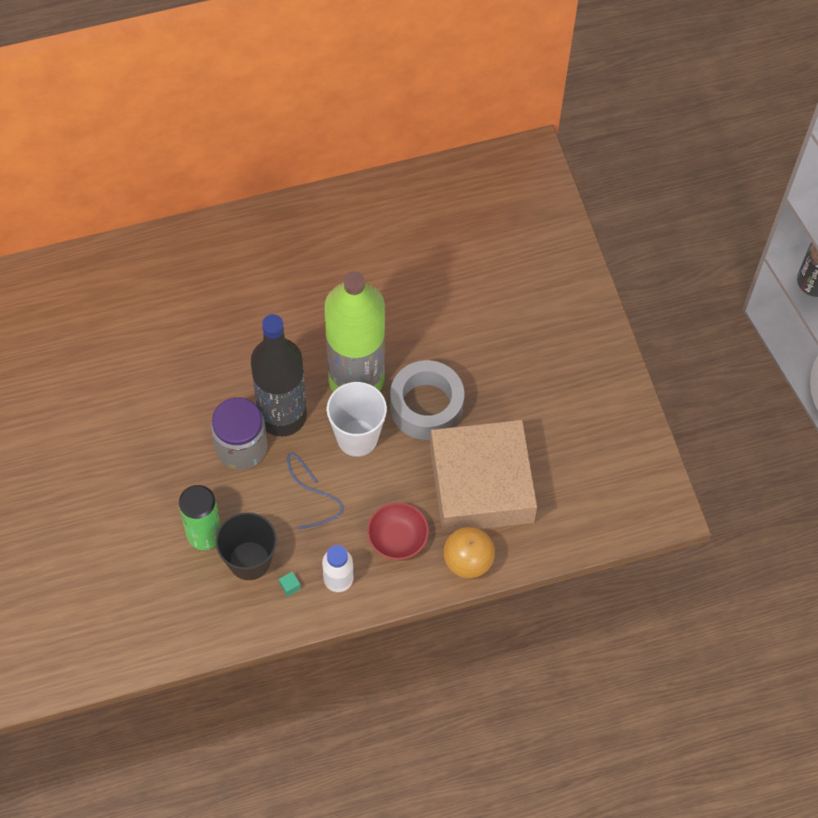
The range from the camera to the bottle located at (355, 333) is 9.0ft.
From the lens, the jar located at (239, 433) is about 9.2ft away.
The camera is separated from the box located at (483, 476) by 9.3ft.
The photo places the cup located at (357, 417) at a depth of 9.6ft.
